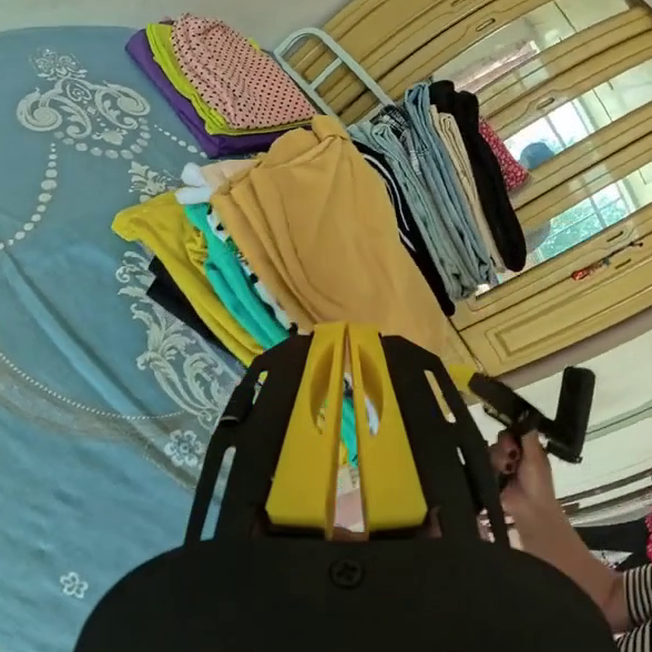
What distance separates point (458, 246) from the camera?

66.9 centimetres from the camera.

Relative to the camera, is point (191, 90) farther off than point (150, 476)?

yes

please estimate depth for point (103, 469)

Looks like 27.7 centimetres.

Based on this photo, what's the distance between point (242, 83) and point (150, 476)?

roughly 89.4 centimetres

